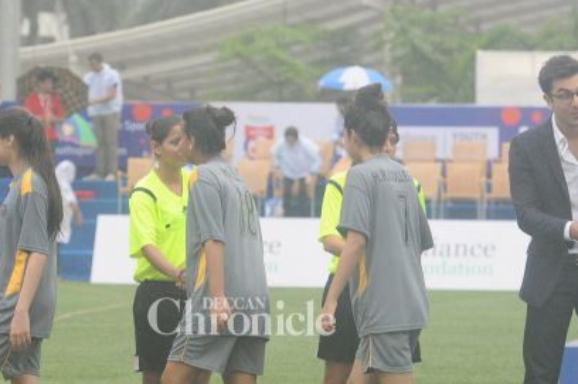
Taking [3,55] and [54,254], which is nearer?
[54,254]

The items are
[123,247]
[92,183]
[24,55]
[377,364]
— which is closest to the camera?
[377,364]

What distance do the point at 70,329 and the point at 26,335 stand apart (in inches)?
363

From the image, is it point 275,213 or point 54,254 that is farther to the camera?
point 275,213

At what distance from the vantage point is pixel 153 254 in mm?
8726

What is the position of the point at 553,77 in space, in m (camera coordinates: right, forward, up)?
(1.20, 8.33, 0.52)

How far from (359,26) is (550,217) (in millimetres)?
50784

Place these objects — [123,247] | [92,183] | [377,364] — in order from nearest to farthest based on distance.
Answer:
[377,364] < [123,247] < [92,183]

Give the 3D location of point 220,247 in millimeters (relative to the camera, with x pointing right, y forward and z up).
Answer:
(-302, 8089, -243)

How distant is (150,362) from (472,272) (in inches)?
540

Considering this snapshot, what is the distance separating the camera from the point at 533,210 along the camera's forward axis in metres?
8.42

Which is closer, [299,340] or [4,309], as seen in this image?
[4,309]

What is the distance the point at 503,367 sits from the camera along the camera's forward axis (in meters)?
14.5

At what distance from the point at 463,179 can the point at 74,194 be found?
613cm

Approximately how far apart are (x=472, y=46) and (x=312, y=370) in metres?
42.1

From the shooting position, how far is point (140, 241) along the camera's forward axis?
8.76 m

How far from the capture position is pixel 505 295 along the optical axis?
71.2ft

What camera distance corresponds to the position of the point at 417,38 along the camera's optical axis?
177 feet

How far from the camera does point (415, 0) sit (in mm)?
55024

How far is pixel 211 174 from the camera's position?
8140 mm

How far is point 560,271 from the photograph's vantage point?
839 centimetres

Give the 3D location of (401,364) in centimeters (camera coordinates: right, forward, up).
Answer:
(49, 797, -75)

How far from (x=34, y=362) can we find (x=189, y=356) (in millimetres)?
743
